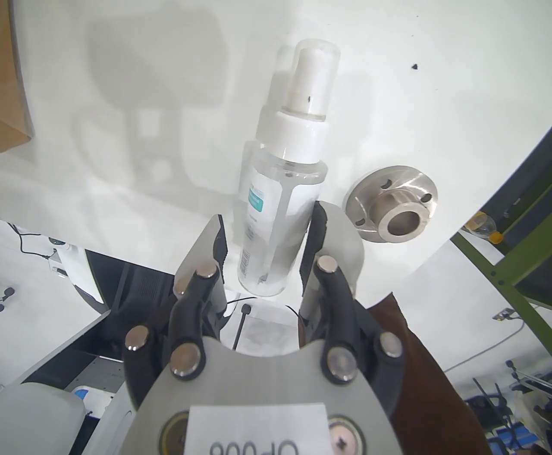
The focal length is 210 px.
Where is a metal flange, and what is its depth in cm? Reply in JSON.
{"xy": [395, 211], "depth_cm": 11.7}
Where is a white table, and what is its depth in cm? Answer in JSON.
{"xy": [431, 107], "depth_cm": 10.4}
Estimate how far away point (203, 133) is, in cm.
12.5
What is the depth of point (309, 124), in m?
0.09
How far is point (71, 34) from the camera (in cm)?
9.8
